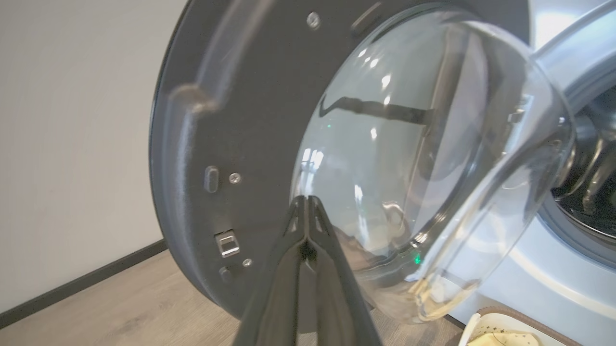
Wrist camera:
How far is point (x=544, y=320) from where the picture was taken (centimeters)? 40.9 centimeters
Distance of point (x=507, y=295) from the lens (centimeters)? 44.9 centimeters
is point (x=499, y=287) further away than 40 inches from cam no
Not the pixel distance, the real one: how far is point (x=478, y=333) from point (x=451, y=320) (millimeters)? 94 millimeters
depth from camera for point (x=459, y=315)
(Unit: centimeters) 53.4 centimeters
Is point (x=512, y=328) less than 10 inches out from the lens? no
